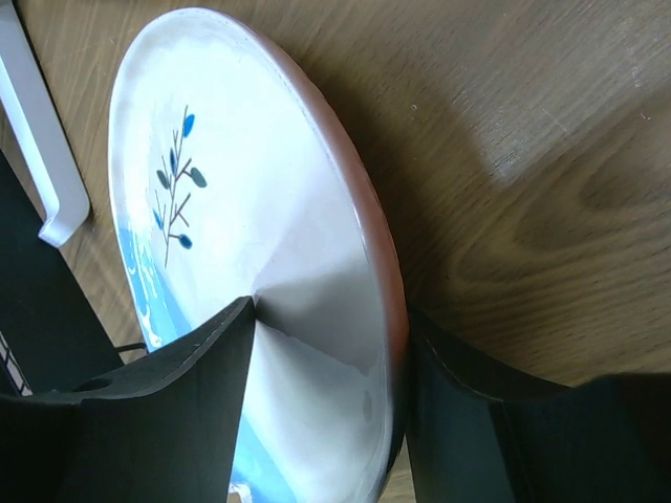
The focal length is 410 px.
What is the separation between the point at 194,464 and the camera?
89 millimetres

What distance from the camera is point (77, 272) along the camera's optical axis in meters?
0.327

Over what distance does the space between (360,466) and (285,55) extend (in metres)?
0.139

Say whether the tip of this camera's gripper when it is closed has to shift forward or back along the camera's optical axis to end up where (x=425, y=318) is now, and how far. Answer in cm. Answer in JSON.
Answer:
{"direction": "back", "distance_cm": 3.1}

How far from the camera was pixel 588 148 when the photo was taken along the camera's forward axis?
104 mm

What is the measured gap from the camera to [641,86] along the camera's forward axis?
9.5 cm

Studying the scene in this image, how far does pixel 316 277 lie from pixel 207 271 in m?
0.072

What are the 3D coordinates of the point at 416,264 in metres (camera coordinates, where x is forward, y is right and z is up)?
(0.143, 0.027, -0.004)

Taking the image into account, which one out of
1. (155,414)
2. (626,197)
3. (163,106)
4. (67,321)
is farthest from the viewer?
(67,321)

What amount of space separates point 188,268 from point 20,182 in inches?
7.80

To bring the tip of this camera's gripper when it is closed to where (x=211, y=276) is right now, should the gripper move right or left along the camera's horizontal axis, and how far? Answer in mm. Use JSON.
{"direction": "left", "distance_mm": 52}

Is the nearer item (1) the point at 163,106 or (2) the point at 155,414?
(2) the point at 155,414

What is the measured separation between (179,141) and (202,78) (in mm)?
34

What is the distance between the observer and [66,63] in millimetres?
254

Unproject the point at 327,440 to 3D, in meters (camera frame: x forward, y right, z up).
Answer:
(0.157, -0.004, -0.072)

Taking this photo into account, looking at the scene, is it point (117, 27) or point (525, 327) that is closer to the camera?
point (525, 327)

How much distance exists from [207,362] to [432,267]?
0.079 m

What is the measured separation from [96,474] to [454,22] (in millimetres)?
131

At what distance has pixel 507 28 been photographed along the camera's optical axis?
4.24 inches

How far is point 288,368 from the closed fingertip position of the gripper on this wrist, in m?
0.031

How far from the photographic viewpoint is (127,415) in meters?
0.062

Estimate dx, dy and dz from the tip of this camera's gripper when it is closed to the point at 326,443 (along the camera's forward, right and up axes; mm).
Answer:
(9, 2, -54)

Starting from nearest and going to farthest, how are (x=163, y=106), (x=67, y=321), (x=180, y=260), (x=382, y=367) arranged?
(x=382, y=367), (x=163, y=106), (x=180, y=260), (x=67, y=321)

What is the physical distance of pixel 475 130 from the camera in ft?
0.392

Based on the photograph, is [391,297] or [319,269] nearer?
[391,297]

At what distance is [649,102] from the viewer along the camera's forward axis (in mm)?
95

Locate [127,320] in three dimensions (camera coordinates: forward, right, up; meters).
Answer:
(0.294, -0.152, -0.048)
